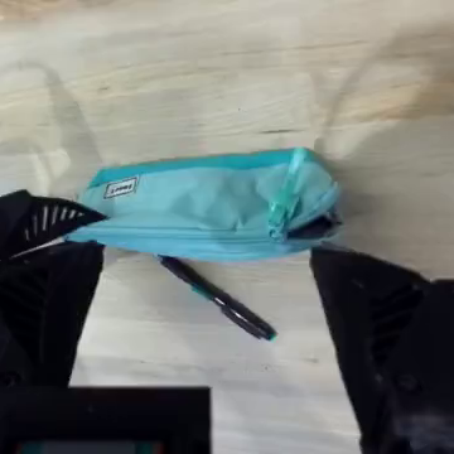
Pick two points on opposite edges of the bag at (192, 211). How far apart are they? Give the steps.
Actual size ≈ 18.3 cm
Edge pixels: (101, 220), (337, 197)
Size in pixels = √((337 − 101)² + (220 − 197)²) = 237 px
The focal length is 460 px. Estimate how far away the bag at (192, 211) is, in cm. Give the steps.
Distance = focal length × actual size ÷ size in pixels = 460 × 18.3 ÷ 237 = 35.5 cm
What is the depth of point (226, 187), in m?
0.36
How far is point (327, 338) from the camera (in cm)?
41.5
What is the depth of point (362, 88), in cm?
36.4
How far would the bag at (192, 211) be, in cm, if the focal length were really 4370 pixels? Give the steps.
Distance = focal length × actual size ÷ size in pixels = 4370 × 18.3 ÷ 237 = 337.4 cm
